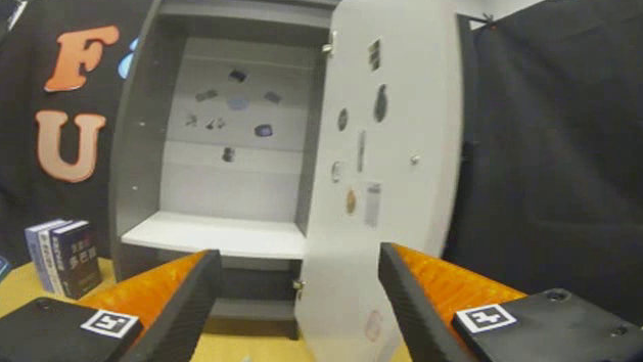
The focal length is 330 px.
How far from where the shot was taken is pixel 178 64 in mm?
776

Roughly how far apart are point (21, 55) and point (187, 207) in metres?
0.917

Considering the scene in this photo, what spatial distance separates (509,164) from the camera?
102.3 centimetres

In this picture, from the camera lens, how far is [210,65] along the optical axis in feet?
2.674

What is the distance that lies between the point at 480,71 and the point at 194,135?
1.041 m

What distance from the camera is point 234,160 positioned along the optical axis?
875 mm

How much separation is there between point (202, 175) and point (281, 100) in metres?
0.317

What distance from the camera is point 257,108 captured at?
871 millimetres

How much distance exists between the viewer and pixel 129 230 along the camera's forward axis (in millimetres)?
610

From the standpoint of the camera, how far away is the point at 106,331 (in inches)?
2.68

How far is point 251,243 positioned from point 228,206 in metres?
0.230

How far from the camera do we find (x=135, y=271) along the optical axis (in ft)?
2.088

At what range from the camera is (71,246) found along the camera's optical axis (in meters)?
0.627

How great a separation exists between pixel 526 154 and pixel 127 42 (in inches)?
55.07

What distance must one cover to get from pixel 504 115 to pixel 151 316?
47.87 inches

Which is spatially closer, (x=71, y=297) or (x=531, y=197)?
(x=71, y=297)

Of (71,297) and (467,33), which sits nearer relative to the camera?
(71,297)

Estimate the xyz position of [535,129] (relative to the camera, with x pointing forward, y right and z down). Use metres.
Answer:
(0.943, 0.715, -0.169)

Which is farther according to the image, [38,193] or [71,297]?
[38,193]

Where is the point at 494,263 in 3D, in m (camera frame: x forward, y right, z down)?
(1.036, 0.601, 0.347)

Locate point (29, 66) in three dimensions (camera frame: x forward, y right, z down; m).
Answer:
(0.780, -1.039, -0.419)
